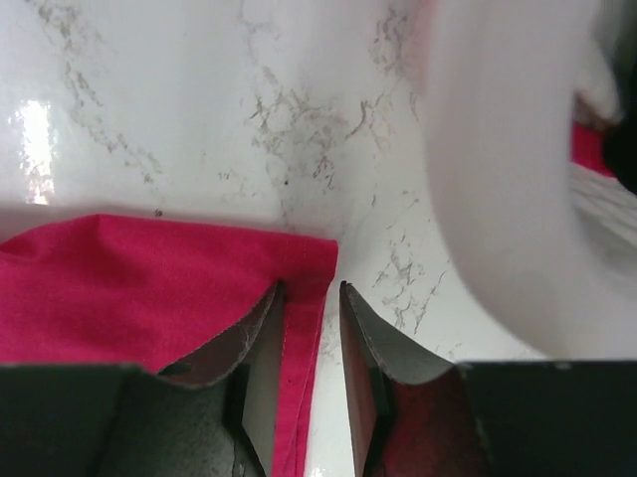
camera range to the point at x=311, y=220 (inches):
5.8
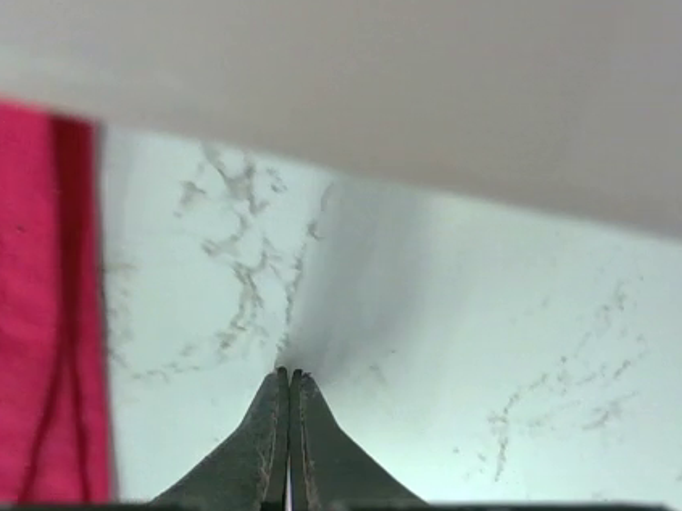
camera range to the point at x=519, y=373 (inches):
6.3
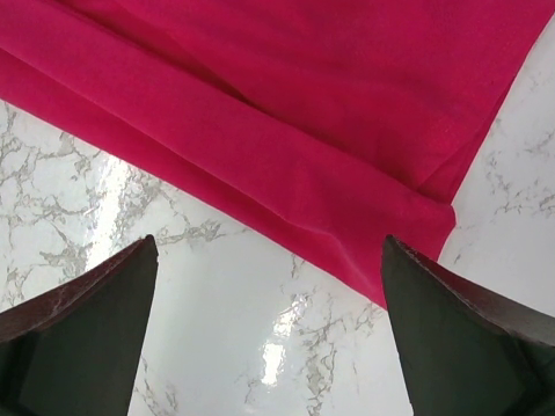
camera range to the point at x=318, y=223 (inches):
10.0
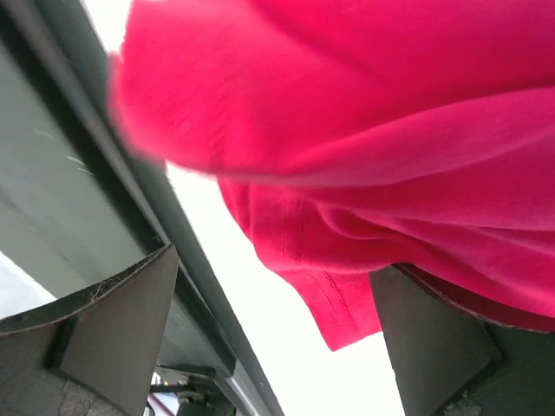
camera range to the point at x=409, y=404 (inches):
4.1
